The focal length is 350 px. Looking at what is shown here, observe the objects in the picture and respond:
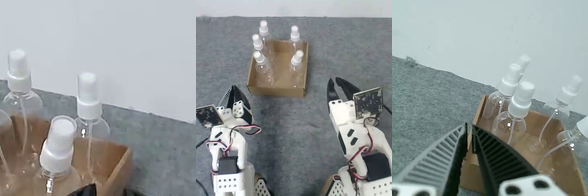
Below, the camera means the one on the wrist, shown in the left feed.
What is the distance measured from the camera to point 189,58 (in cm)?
46.2

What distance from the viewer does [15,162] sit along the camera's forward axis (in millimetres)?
423

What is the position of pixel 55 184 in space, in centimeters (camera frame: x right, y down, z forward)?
(-3.3, 6.7, 27.7)

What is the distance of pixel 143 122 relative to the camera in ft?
1.667

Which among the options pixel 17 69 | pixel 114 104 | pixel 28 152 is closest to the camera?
pixel 17 69

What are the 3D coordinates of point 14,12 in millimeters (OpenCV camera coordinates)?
(-116, -120, 528)

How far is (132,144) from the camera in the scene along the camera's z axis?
1.526 feet

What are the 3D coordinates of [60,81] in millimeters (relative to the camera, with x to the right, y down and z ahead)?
(-56, -25, 558)

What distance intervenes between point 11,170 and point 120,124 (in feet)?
0.535

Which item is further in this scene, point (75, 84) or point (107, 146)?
point (75, 84)

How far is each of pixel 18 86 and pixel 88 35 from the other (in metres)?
0.176

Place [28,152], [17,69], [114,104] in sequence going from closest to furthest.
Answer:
[17,69], [28,152], [114,104]

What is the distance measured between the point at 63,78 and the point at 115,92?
84 millimetres

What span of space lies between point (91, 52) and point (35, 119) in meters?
0.152

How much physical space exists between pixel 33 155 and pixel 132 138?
0.131 metres

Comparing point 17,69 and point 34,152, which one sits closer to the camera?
point 17,69

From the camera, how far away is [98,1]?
47.1 cm

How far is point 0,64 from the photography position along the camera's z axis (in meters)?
0.585

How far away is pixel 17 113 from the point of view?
385 millimetres

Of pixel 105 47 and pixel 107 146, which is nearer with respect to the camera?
pixel 107 146

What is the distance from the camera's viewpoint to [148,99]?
0.516 metres

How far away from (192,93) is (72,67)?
7.13 inches

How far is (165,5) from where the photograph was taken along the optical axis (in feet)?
1.444
